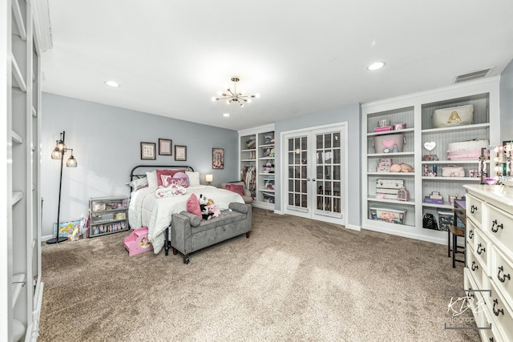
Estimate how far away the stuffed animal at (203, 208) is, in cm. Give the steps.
Edge pixels: (202, 194), (205, 220)
Actual size ≈ 38.6 cm
Size in the image = √((205 − 202)² + (220 − 194)²) = 26 px
Focal length ≈ 200 px
Distance = focal length × actual size / size in the image = 200 × 38.6 / 26 = 296.9 cm
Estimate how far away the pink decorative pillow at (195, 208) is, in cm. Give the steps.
Edge pixels: (195, 194), (201, 220)
Actual size ≈ 36.2 cm
Size in the image = √((201 − 195)² + (220 − 194)²) = 27 px
Distance = focal length × actual size / size in the image = 200 × 36.2 / 27 = 268.1 cm
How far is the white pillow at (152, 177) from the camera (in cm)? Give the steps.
Edge pixels: (152, 170), (155, 188)
Actual size ≈ 35.5 cm
Size in the image = √((155 − 152)² + (188 − 170)²) = 18 px
Distance = focal length × actual size / size in the image = 200 × 35.5 / 18 = 394.4 cm
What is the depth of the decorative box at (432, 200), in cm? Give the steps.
Edge pixels: (424, 200), (443, 200)
Actual size ≈ 31.6 cm
Size in the image = 443 − 424 = 19 px
Distance = focal length × actual size / size in the image = 200 × 31.6 / 19 = 332.6 cm
